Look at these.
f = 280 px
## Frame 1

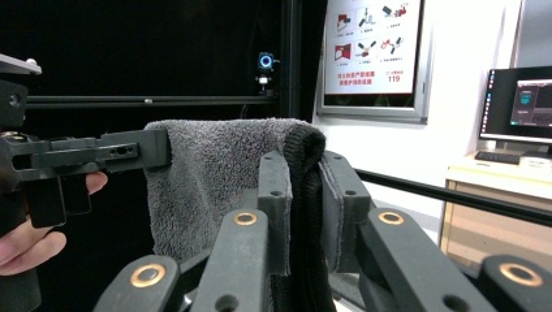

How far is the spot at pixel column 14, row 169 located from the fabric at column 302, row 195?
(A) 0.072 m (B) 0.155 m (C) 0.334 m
(B) 0.155 m
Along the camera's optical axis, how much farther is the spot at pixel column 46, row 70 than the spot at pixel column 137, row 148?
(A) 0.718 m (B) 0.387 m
(A) 0.718 m
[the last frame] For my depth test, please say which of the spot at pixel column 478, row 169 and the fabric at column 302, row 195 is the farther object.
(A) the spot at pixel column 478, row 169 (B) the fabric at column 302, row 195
(A) the spot at pixel column 478, row 169
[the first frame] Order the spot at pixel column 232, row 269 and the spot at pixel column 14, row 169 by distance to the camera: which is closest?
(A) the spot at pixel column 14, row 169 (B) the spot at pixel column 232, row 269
(B) the spot at pixel column 232, row 269
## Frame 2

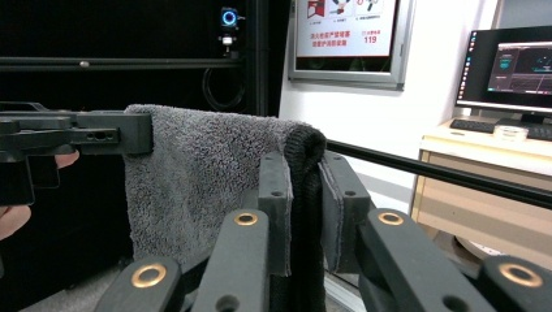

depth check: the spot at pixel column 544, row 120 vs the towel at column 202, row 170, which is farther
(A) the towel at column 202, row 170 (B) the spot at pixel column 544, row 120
(B) the spot at pixel column 544, row 120
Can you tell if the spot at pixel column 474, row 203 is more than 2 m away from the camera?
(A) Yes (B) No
(B) No
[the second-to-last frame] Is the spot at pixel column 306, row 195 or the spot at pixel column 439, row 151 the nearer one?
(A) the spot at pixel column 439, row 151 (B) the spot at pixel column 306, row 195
(B) the spot at pixel column 306, row 195
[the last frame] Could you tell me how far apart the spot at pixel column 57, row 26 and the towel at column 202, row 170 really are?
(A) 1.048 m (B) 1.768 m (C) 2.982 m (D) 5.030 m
(A) 1.048 m
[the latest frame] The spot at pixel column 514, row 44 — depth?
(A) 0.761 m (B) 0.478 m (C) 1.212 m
(C) 1.212 m
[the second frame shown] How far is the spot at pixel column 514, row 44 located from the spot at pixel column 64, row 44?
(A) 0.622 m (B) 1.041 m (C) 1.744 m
(C) 1.744 m
